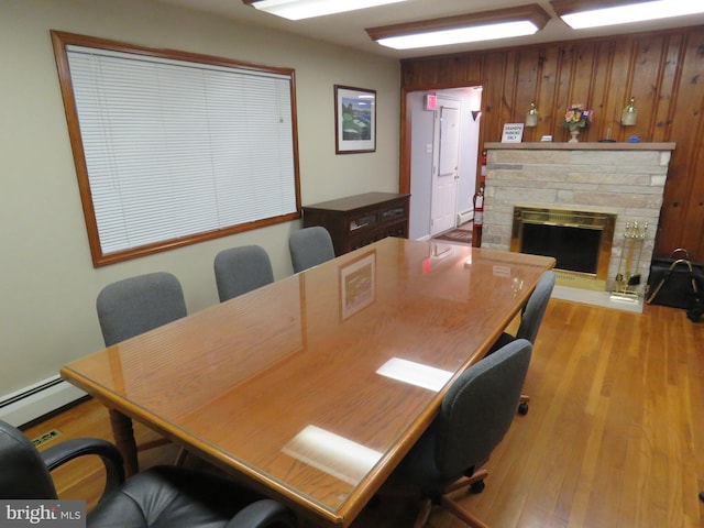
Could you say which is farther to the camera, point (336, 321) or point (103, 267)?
point (103, 267)

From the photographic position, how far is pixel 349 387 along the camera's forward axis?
4.17 feet

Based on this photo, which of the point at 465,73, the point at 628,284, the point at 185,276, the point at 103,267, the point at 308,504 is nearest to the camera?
the point at 308,504

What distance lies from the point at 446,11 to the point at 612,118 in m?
2.20

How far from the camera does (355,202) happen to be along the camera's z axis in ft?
13.4

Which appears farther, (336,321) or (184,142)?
(184,142)

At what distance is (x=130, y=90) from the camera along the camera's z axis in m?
2.58

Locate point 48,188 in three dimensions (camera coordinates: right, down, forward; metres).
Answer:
(-1.65, -0.41, 2.29)

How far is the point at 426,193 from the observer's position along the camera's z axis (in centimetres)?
597

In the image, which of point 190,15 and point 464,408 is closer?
point 464,408

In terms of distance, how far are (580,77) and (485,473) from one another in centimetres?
397

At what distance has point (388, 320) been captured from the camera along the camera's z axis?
5.66 feet

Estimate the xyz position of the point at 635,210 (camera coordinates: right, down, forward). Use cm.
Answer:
(259, -49, 385)

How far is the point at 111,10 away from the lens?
2.44m

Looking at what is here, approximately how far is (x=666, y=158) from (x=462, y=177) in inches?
142

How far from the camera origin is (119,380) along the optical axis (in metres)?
1.33

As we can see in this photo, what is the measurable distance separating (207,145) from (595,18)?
9.35 feet

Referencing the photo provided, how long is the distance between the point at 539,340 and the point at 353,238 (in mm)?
1751

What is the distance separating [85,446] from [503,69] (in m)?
4.86

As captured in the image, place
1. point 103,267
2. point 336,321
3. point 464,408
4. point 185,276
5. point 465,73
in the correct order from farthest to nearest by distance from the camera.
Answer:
point 465,73 → point 185,276 → point 103,267 → point 336,321 → point 464,408

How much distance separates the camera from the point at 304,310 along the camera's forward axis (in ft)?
6.08

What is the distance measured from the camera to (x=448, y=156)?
253 inches

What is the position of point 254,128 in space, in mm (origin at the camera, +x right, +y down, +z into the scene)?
(-794, -1107, 3430)
